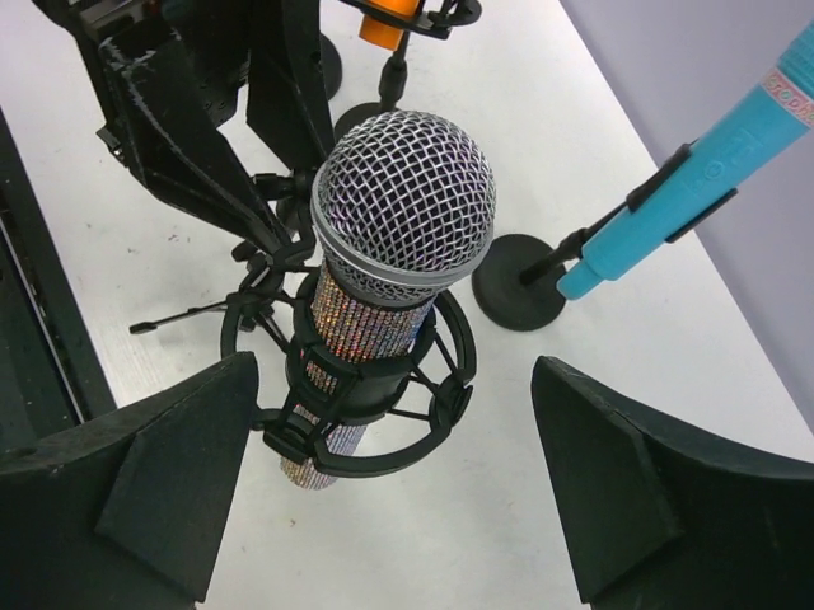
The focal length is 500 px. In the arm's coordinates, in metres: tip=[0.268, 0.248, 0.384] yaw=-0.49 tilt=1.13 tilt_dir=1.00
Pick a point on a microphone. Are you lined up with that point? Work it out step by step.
Microphone: at (402, 202)
Going straight down, the gripper lands at: (381, 376)
Offset right in the picture ≈ -0.002 m
Offset up in the picture ≈ 0.038 m
Picture right, in the arm's axes = (cos(yaw), sin(yaw)) = (cos(-0.49), sin(-0.49)) = (0.882, -0.471)
Picture up, in the arm's axes = (-sin(yaw), cos(yaw)) = (0.471, 0.882)
Move = offset right × picture right + offset up × picture up = -0.002 × (0.882, -0.471) + 0.038 × (0.471, 0.882) = (0.016, 0.034) m
Target = tip + move = (0.268, 0.248) + (0.016, 0.034) = (0.284, 0.282) m
Length of the move = √(0.016² + 0.034²) = 0.038 m
Lined up (within 0.02 m)? 0.038 ≥ 0.02, so no
